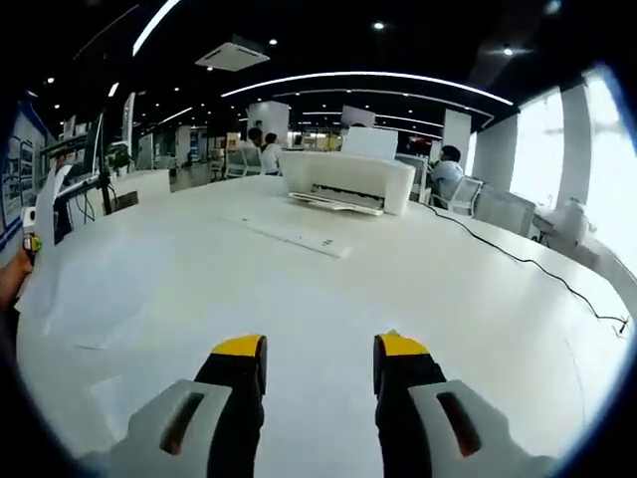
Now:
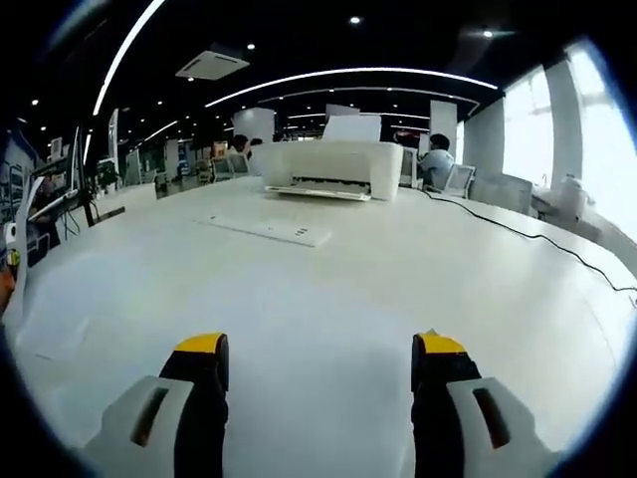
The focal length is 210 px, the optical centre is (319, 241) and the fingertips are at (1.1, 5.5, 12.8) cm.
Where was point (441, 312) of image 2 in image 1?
[439, 330]
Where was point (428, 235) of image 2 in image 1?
[430, 253]
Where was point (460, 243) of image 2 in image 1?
[456, 263]
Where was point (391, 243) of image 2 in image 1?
[400, 258]
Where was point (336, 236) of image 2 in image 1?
[355, 249]
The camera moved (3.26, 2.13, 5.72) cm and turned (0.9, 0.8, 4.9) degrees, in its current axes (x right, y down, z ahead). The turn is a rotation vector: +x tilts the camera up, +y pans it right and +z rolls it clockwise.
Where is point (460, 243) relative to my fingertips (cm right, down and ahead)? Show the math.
Same point in image 1: (456, 263)
Lens distortion: too large to triangulate
Depth ~ 27.0 cm
Right of the camera ~ 21.7 cm
Down from the camera ~ 0.3 cm
From the fingertips = (right, down, depth) - fingertips = (21.7, 0.3, 27.0) - (1.1, 5.5, 12.8) = (20.6, -5.2, 14.2) cm
Would the fingertips close on that exact spot? no
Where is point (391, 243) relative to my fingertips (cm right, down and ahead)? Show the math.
Same point in image 1: (400, 258)
Lens distortion: too large to triangulate
Depth ~ 26.9 cm
Right of the camera ~ 9.7 cm
Down from the camera ~ 0.2 cm
From the fingertips = (right, down, depth) - fingertips = (9.7, 0.2, 26.9) - (1.1, 5.5, 12.8) = (8.6, -5.3, 14.1) cm
Would the fingertips close on that exact spot? no
